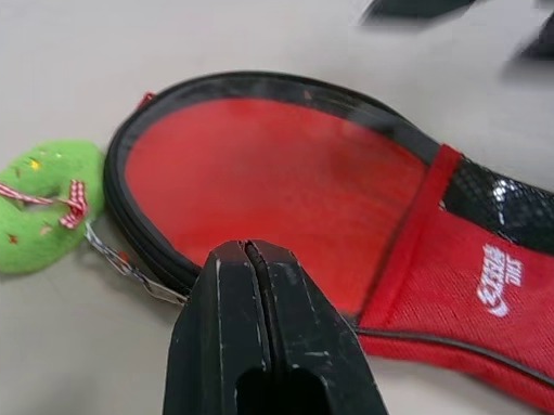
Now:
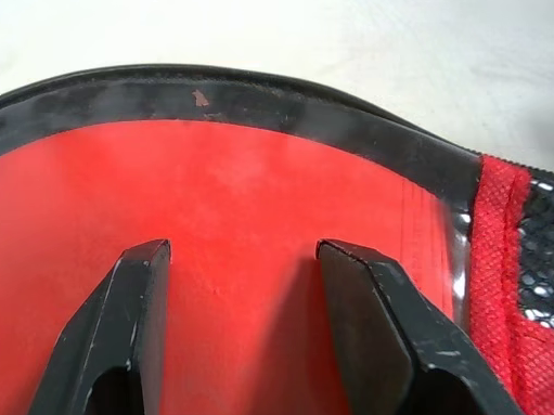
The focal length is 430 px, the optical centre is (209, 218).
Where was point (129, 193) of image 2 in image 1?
[279, 126]
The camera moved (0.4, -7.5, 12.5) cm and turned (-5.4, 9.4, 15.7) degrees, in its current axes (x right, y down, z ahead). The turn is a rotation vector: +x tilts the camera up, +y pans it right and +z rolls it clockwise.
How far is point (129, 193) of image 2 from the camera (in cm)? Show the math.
Match in image 1: (279, 126)
Lens distortion: small
Corrected for the turn = (279, 126) rotated by (5.4, -9.4, -15.7) degrees = (176, 78)
Parallax in y = 78 - 193 = -115 px
Pixels from centre = 78 - 218 = -140 px
Depth = (focal length * move down - pixels from centre * move ahead) / parallax = (430 * (-7.5) - (-140) * 12.5) / (-115) = (-3225 - (-1750)) / (-115) = -1475 / (-115) = 12.8 cm
